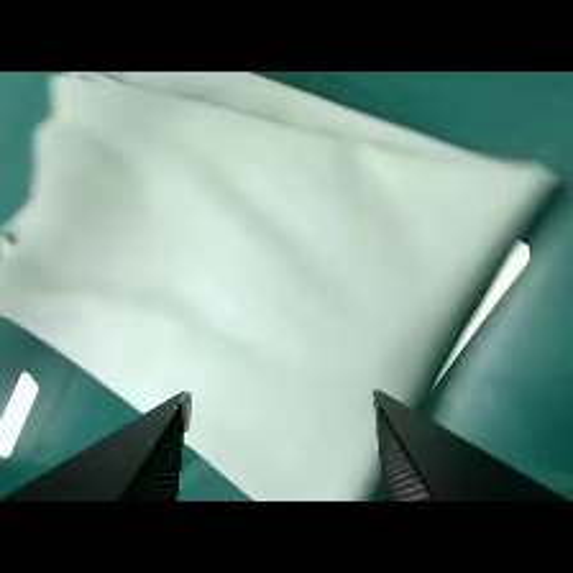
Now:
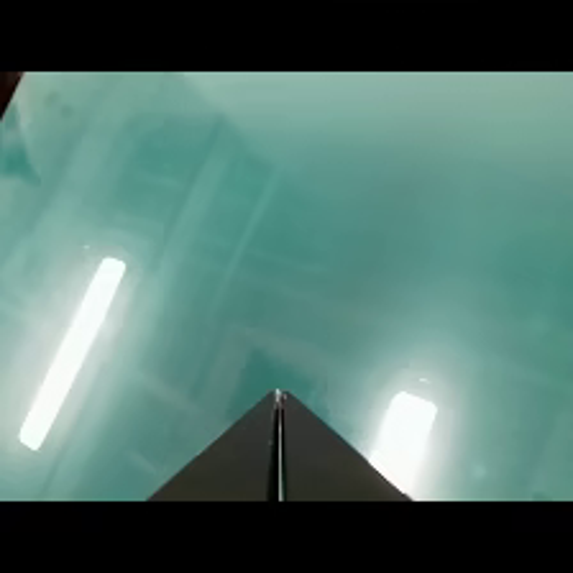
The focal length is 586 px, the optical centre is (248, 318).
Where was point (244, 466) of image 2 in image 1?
on the gripper
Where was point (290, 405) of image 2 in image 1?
on the gripper
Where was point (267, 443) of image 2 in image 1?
on the gripper
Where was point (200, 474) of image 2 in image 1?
on the gripper
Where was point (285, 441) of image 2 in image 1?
on the gripper
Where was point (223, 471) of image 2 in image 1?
on the gripper
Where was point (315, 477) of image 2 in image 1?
on the gripper
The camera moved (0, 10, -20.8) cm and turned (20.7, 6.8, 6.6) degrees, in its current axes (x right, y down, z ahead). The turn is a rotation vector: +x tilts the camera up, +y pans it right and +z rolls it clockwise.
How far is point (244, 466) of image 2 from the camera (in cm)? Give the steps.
In image 1: it moves with the camera, so can't triangulate
Estimated depth ≈ 11.9 cm
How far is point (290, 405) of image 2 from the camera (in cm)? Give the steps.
In image 1: it moves with the camera, so can't triangulate
Estimated depth ≈ 15.9 cm
